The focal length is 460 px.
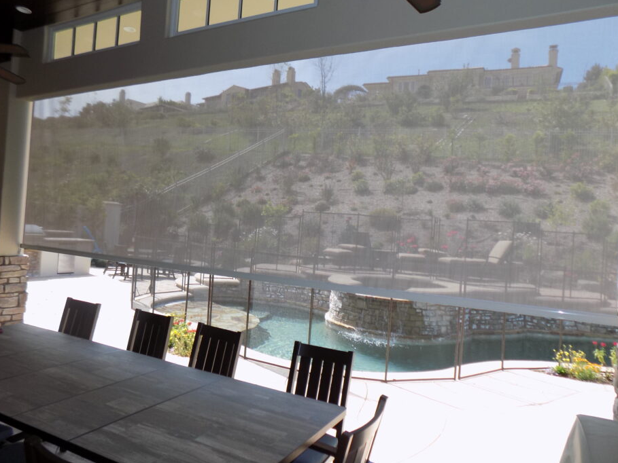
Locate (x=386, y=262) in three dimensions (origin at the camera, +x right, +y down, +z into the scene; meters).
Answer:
(0.51, 0.20, 3.05)

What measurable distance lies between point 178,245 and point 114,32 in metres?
2.21

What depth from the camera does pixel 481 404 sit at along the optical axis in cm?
453

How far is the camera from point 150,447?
5.40ft

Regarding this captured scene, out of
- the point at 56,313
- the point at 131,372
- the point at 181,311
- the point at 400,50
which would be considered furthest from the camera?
the point at 181,311

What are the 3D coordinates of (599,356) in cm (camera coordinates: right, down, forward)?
(450, 193, 718)

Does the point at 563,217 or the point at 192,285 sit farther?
the point at 192,285

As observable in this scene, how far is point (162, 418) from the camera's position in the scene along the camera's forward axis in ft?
6.26

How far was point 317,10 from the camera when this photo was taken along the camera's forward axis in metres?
3.27

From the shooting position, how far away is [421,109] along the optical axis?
296 cm

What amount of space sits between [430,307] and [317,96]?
747cm

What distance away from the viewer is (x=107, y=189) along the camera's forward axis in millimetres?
4533

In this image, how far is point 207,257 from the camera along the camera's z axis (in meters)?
3.84

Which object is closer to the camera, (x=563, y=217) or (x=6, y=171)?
(x=563, y=217)

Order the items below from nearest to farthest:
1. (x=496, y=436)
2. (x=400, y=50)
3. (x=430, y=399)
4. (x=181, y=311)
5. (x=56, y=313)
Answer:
(x=400, y=50), (x=496, y=436), (x=430, y=399), (x=56, y=313), (x=181, y=311)

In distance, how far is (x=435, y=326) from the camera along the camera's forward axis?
9967mm

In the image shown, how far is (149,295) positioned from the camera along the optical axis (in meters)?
10.5

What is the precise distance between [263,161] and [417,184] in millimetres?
1244

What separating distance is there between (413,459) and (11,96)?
5356 millimetres

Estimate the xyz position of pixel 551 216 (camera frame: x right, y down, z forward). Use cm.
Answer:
(136, -8, 259)

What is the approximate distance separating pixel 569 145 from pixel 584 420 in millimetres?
1425

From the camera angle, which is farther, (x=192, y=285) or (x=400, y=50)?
(x=192, y=285)

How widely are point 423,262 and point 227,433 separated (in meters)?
1.64
